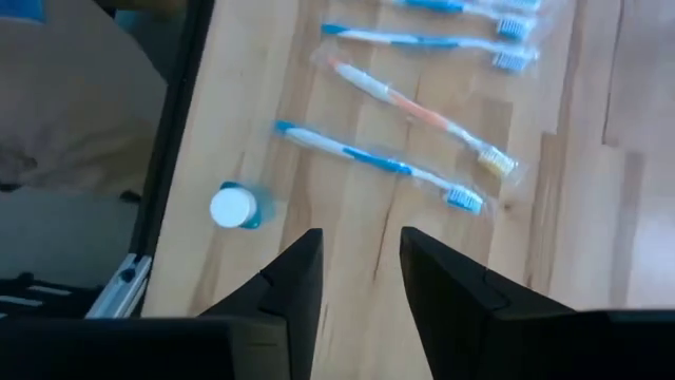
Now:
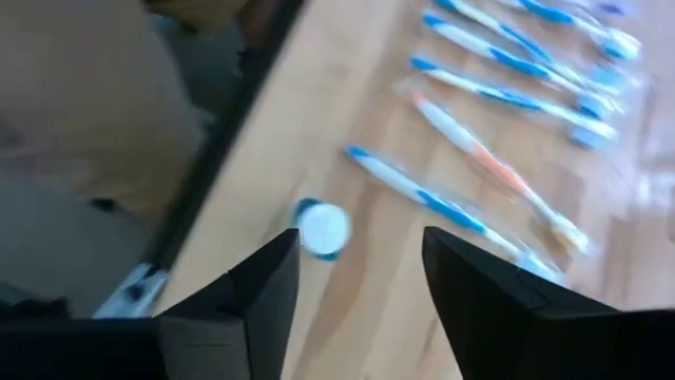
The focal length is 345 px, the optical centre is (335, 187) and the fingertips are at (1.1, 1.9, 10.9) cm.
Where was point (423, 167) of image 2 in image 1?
[351, 125]
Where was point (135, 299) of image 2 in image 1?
[129, 280]
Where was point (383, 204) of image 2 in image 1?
[318, 165]
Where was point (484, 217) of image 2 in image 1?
[411, 160]
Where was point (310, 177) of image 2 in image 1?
[249, 156]
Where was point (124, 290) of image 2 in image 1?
[120, 275]
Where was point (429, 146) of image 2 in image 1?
[355, 103]
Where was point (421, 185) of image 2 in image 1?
[348, 144]
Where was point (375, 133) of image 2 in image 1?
[301, 104]
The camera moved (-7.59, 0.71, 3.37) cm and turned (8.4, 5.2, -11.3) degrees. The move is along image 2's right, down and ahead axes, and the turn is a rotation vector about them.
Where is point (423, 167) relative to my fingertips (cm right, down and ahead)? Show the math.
In image 1: (351, 125)
Lens distortion: small
Without the rotation = (351, 125) rotated by (-8.4, -5.2, 11.3) degrees = (327, 177)
Shift in x = 327 - 423 = -96 px
Pixels from centre = 327 - 335 = -8 px
Depth = (focal length × move right - pixels from centre × move ahead) / shift = (345 × (-7.59) - (-8) × 3.37) / (-96) = (-2618.55 - (-26.96)) / (-96) = -2591.59 / (-96) = 27.0 cm
Right of the camera = (x - centre x) × depth / focal length = (423 - 335) × 27.0 / 345 = 6.9 cm
Down from the camera = (y - centre y) × depth / focal length = (167 - 187) × 27.0 / 345 = -1.6 cm
From the fingertips = (right, down, depth) - fingertips = (6.9, -1.6, 27.0) - (1.1, 1.9, 10.9) = (5.8, -3.5, 16.1) cm
Is that point where the fingertips would close? no
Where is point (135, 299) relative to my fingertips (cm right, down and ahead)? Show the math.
In image 1: (129, 280)
Lens distortion: small
Without the rotation = (129, 280) rotated by (-8.4, -5.2, 11.3) degrees = (52, 293)
Shift in x = 52 - 135 = -83 px
Pixels from centre = 52 - 335 = -283 px
Depth = (focal length × move right - pixels from centre × move ahead) / shift = (345 × (-7.59) - (-283) × 3.37) / (-83) = (-2618.55 - (-953.71)) / (-83) = -1664.84 / (-83) = 20.1 cm
Right of the camera ≈ -11.8 cm
Down from the camera ≈ 6.6 cm
From the fingertips = (right, down, depth) - fingertips = (-11.8, 6.6, 20.1) - (1.1, 1.9, 10.9) = (-12.9, 4.7, 9.2) cm
Is that point where the fingertips would close? no
